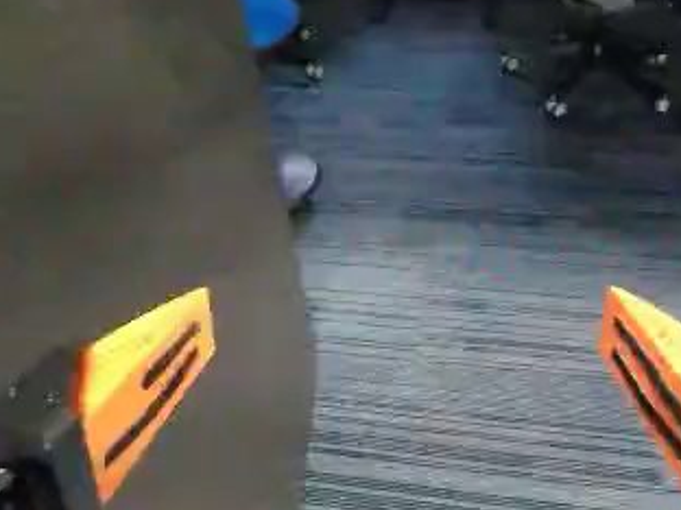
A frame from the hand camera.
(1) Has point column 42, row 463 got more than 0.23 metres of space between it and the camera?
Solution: no
